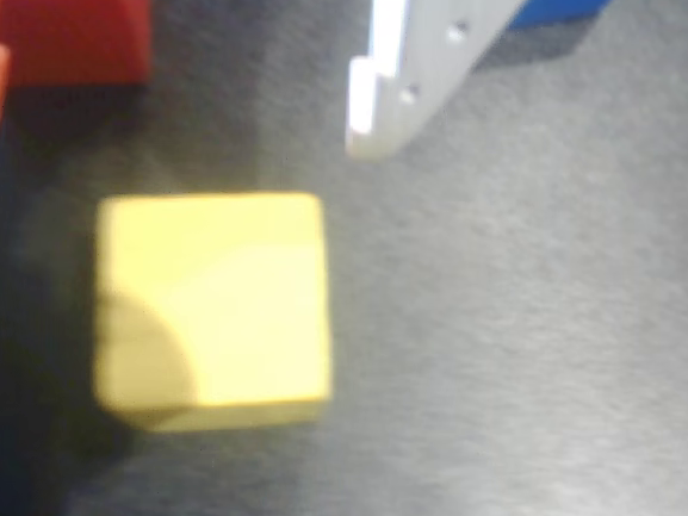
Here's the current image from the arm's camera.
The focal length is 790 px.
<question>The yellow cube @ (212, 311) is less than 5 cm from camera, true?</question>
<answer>No.</answer>
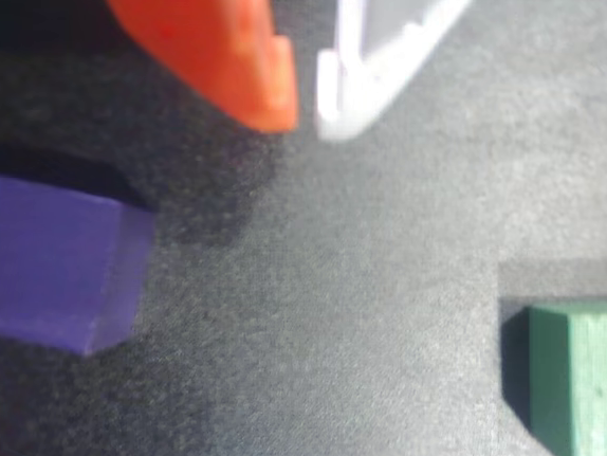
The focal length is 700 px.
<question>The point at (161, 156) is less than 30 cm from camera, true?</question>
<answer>Yes.</answer>
